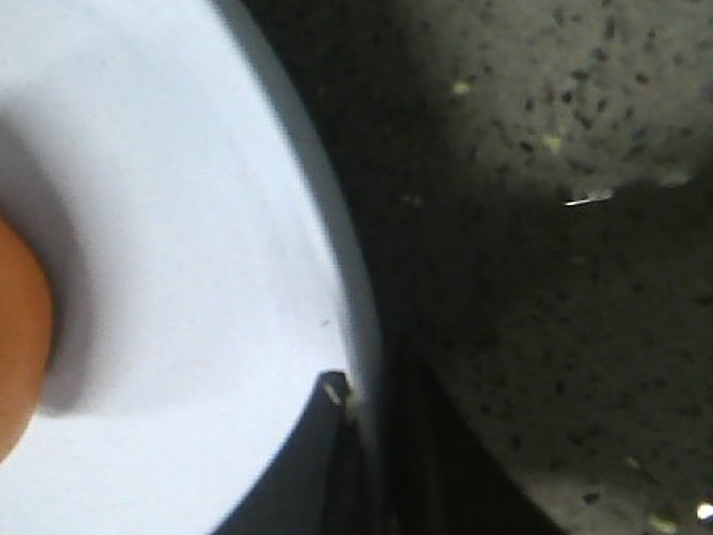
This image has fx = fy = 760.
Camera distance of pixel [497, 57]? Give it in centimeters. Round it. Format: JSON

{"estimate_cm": 12}

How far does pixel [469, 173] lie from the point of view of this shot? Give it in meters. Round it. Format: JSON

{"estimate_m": 0.12}

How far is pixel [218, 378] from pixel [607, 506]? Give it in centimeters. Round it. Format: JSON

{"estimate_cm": 7}

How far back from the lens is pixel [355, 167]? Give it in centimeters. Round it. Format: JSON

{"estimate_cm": 13}

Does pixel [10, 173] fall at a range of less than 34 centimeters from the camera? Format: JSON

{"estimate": true}

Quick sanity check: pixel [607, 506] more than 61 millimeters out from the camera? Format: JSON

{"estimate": true}

